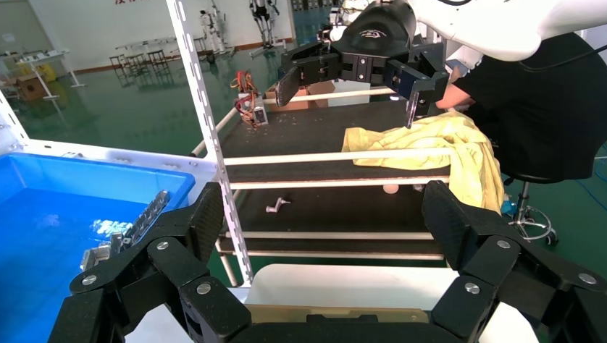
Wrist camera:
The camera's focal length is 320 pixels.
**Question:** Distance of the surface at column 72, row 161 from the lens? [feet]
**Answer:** 1.8 feet

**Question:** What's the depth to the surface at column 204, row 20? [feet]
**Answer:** 18.6 feet

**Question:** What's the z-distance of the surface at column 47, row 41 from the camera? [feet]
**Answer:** 18.7 feet

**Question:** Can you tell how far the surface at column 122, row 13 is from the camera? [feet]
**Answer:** 18.1 feet

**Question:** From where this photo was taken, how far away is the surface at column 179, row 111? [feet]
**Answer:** 14.4 feet

